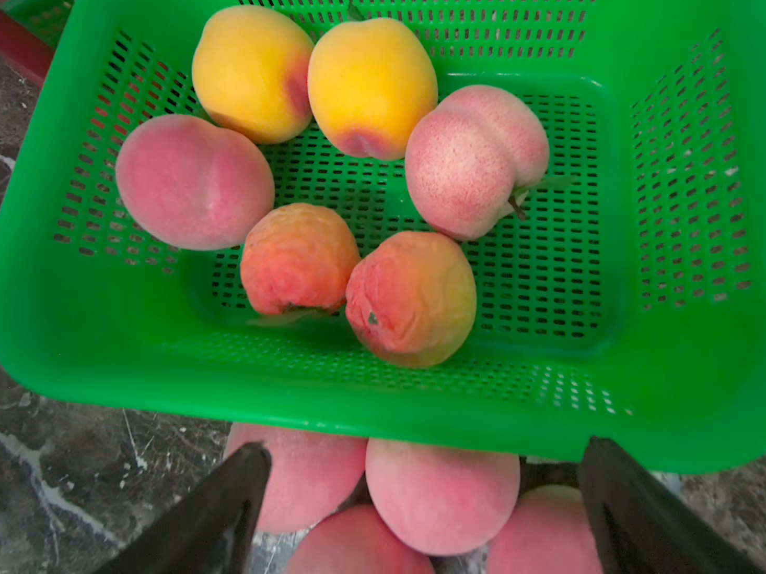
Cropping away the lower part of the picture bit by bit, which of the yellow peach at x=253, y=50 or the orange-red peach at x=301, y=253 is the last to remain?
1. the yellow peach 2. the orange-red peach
1
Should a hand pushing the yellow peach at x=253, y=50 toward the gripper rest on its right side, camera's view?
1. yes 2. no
2
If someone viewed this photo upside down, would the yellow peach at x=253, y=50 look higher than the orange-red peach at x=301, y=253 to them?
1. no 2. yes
1
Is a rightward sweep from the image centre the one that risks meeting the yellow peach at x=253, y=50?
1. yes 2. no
2
